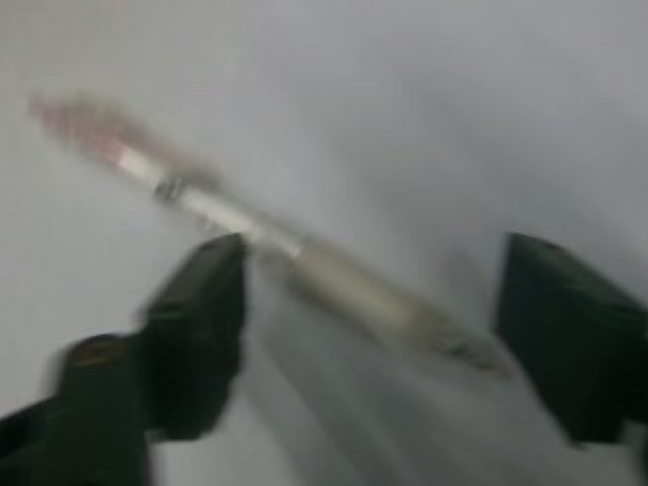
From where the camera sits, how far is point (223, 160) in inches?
4.96

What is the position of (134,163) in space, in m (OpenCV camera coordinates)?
(-0.053, -0.022, 0.122)

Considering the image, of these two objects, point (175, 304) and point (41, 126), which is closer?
point (175, 304)

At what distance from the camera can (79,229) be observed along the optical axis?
12.5cm

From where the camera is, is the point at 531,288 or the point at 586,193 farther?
the point at 586,193

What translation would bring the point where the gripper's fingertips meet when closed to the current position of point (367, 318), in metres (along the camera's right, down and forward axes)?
(0.000, 0.012, -0.006)

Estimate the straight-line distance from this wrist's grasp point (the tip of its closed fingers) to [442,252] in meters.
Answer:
0.02

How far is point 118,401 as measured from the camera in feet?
0.17

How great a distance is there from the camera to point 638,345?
0.203ft

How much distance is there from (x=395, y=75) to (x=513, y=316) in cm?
7.7

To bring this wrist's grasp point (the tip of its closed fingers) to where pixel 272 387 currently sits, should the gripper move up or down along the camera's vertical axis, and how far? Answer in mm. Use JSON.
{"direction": "down", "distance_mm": 30}

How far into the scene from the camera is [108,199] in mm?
127

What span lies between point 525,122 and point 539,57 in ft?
0.07

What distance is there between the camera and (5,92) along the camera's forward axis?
0.456ft

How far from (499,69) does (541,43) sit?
1.5 cm

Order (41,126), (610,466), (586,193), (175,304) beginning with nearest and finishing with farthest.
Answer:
(175,304) → (610,466) → (586,193) → (41,126)

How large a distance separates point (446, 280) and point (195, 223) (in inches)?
2.72

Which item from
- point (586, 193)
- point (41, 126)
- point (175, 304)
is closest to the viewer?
point (175, 304)

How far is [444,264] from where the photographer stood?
0.11m

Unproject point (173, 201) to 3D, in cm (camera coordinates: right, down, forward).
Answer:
(-4.2, -1.2, 12.3)

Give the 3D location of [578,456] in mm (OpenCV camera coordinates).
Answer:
(58, 49, 100)

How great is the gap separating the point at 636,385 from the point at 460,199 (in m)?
0.06

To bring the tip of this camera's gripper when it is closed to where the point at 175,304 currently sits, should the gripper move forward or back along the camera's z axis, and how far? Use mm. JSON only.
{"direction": "back", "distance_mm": 48}

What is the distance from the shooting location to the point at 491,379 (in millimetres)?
106

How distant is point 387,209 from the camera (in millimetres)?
118

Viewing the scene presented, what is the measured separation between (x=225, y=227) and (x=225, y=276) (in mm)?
37

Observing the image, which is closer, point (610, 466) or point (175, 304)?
point (175, 304)
